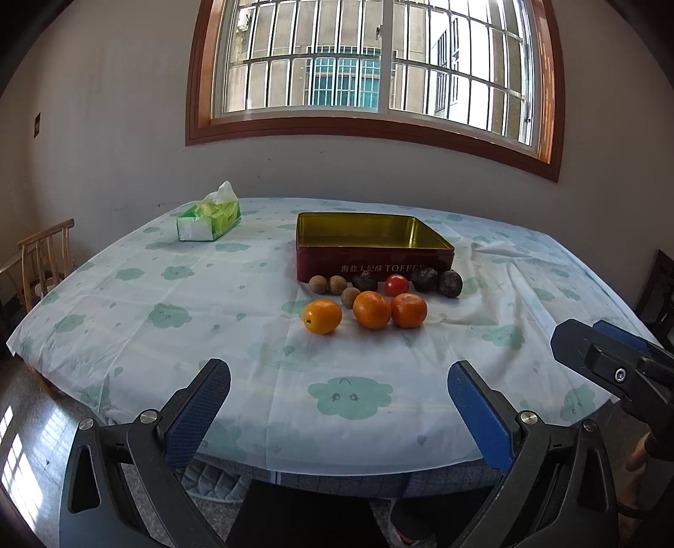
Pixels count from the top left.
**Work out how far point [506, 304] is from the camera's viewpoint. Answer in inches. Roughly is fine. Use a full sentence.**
In this image, the depth of point [506, 304] is roughly 13 inches.

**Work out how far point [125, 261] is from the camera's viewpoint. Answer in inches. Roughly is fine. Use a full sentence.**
In this image, the depth of point [125, 261] is roughly 15 inches.

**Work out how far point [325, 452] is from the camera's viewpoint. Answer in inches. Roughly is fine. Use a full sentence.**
In this image, the depth of point [325, 452] is roughly 6 inches.

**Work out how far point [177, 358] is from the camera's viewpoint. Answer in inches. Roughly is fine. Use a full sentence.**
In this image, the depth of point [177, 358] is roughly 8 inches.

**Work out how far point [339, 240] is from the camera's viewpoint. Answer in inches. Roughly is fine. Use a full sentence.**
In this image, the depth of point [339, 240] is roughly 19 inches.

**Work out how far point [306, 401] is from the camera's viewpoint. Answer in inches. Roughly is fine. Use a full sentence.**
In this image, the depth of point [306, 401] is roughly 8 inches.

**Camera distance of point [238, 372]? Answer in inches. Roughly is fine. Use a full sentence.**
The z-distance from the camera to point [238, 372] is 8 inches.

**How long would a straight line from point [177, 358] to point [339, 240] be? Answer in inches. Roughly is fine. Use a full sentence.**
The real-world distance between point [177, 358] and point [339, 240] is approximately 14 inches.

